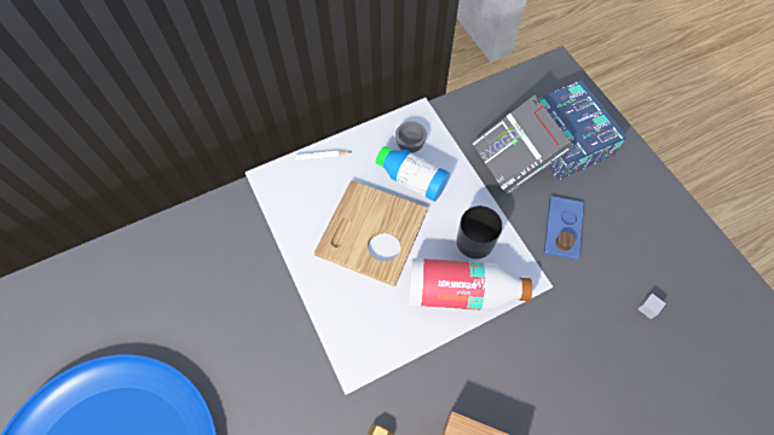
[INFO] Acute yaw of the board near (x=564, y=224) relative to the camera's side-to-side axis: 77 deg
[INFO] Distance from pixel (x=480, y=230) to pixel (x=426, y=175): 11.0 cm
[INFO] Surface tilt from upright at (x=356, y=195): 90 deg
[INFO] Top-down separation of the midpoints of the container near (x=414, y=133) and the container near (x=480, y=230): 19.4 cm
